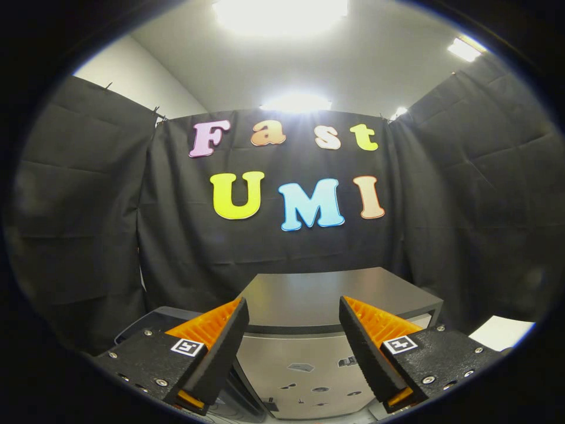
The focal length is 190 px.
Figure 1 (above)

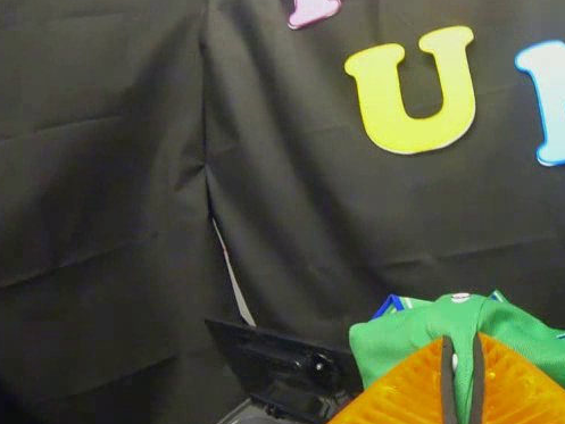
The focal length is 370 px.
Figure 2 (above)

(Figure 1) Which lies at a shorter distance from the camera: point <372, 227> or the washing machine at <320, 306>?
The nearer one is the washing machine at <320, 306>.
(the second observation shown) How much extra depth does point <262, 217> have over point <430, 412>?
About 0.941 m.
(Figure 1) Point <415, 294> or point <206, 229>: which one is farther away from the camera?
Probably point <206, 229>.
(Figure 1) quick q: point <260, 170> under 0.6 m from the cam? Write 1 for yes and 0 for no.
0
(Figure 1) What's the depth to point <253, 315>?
Roughly 0.279 m.
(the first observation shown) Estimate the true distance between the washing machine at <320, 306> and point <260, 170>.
They're about 0.996 m apart.
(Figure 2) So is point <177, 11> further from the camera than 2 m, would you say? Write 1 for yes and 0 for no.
0
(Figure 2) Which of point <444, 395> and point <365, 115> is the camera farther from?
I think point <365, 115>.
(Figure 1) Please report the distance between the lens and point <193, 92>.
About 2.047 m from the camera.
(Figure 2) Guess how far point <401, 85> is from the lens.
0.804 m.
